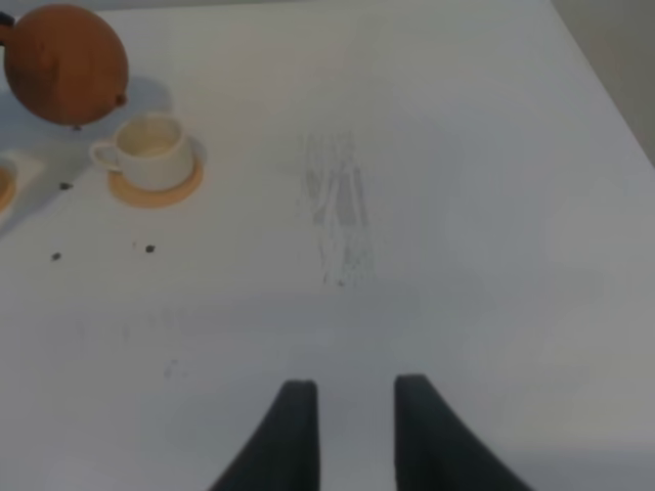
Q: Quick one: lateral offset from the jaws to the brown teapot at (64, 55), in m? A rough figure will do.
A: left 0.17 m
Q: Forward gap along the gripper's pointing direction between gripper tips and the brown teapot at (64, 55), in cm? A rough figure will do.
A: 33 cm
